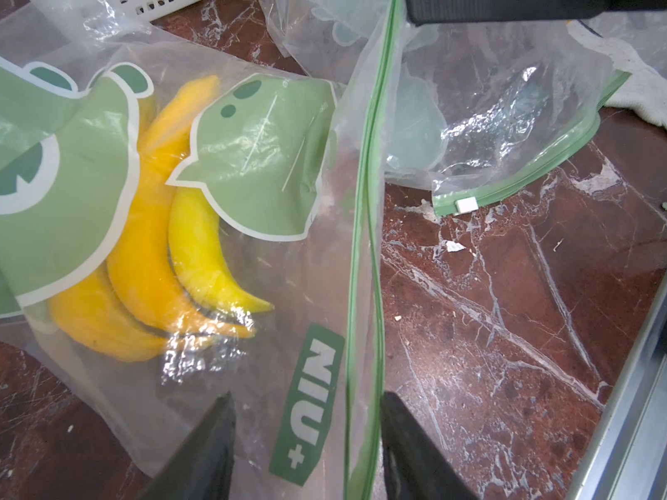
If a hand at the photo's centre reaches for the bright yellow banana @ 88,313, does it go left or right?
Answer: left
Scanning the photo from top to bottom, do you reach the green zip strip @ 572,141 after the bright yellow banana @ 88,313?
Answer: no
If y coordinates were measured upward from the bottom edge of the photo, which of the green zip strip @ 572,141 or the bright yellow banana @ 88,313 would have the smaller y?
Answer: the bright yellow banana
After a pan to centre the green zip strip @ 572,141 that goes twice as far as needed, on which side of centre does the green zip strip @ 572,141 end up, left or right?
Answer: left
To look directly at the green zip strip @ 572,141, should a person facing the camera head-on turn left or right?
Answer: left
